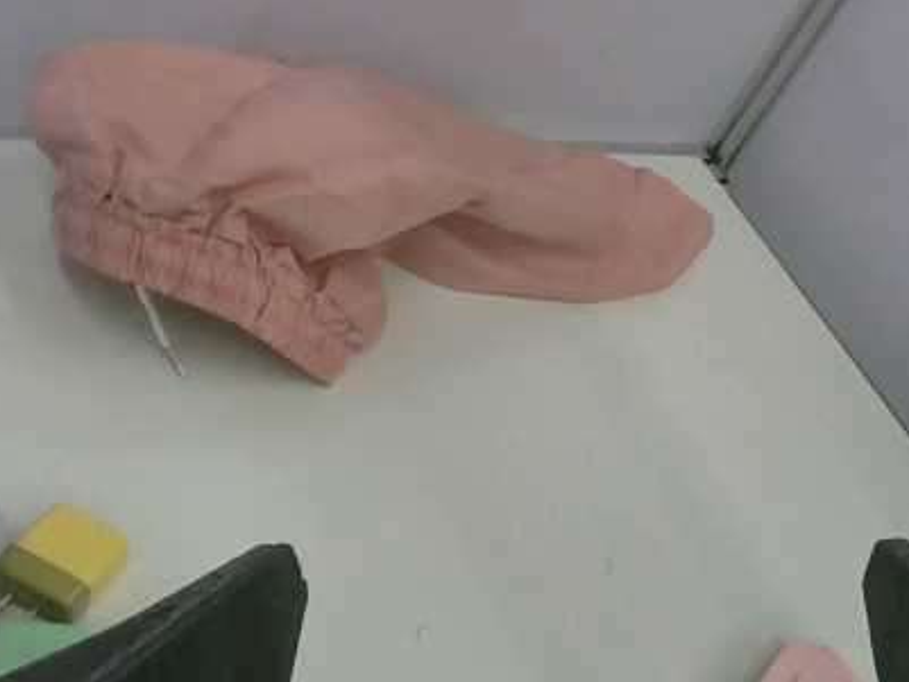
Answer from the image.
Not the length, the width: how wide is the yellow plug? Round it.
2 inches
